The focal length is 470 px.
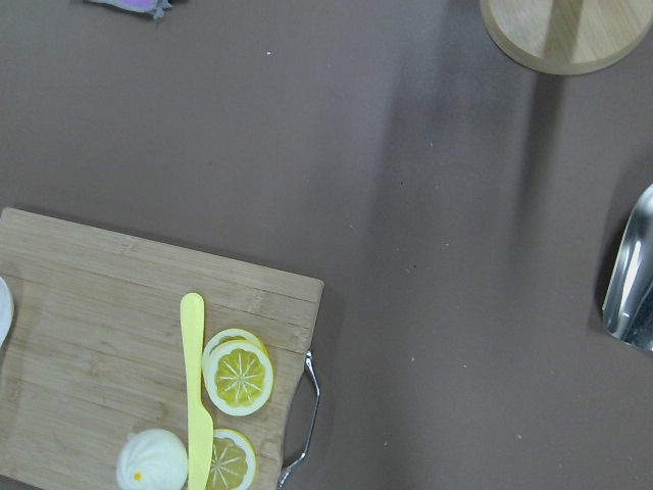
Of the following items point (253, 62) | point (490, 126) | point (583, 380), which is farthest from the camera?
point (253, 62)

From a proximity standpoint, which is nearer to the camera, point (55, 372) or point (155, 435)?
point (155, 435)

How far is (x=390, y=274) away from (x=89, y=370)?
0.285 metres

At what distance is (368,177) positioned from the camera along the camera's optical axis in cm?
43.0

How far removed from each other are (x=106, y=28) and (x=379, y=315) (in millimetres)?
408

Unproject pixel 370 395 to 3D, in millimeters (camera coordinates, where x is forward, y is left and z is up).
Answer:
(404, -37, -130)

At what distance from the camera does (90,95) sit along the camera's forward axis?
485mm

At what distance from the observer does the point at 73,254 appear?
446 millimetres

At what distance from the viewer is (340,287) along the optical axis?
0.420 m

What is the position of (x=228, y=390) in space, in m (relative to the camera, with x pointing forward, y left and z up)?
(0.389, 0.082, -0.121)

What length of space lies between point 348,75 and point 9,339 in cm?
40.6

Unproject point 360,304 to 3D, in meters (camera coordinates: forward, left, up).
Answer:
(0.415, -0.029, -0.054)

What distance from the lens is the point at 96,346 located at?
43.0cm

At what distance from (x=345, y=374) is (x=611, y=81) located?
344 millimetres

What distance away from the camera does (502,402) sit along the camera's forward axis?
1.271 ft

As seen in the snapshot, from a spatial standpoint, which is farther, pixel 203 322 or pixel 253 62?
pixel 253 62

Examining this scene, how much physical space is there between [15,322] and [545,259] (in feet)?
1.589

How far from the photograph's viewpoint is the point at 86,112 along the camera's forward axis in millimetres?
483

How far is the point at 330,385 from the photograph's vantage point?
410 millimetres

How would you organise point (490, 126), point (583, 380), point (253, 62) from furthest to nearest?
point (253, 62) → point (490, 126) → point (583, 380)

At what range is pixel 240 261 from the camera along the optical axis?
0.421 metres

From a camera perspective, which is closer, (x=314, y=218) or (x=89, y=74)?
(x=314, y=218)

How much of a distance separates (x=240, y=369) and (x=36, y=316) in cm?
21.1
